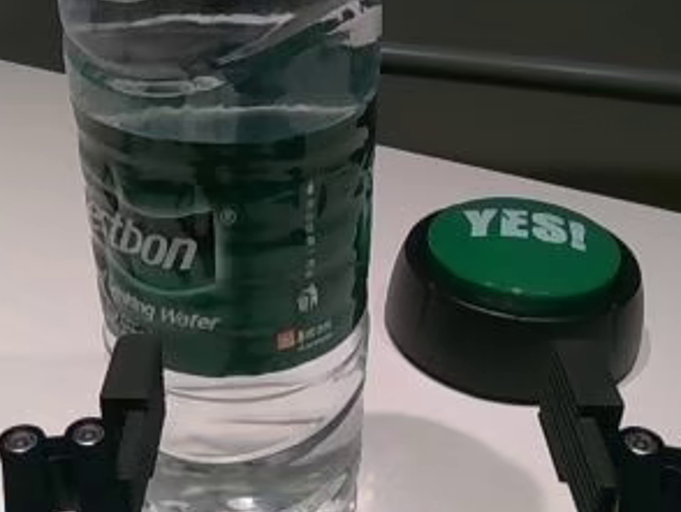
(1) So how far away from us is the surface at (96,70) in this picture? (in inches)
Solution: Estimated at 6.3 inches.
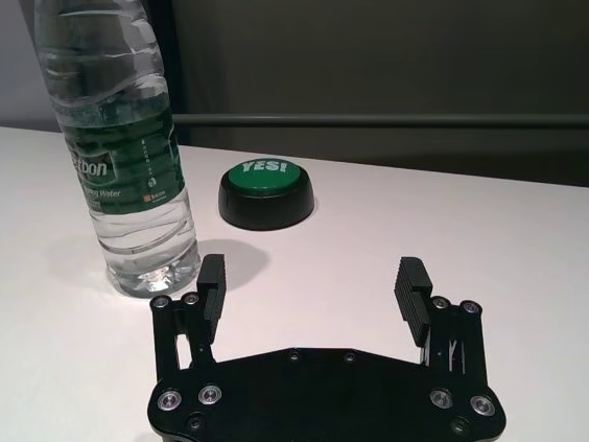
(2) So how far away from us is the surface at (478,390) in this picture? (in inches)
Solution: Estimated at 4.1 inches.
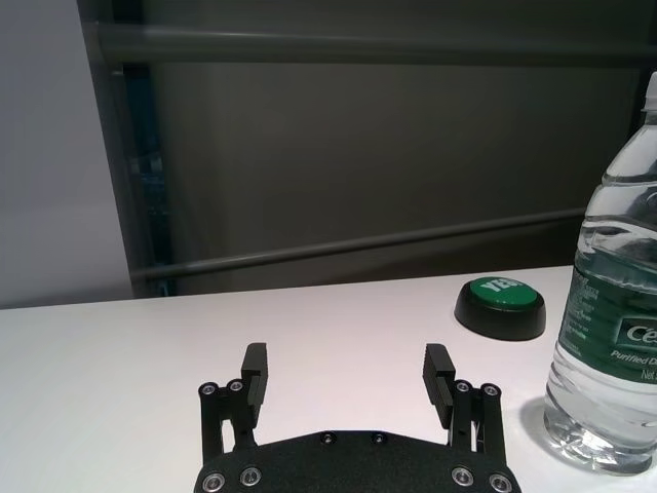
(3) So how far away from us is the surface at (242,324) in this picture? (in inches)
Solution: Estimated at 16.8 inches.
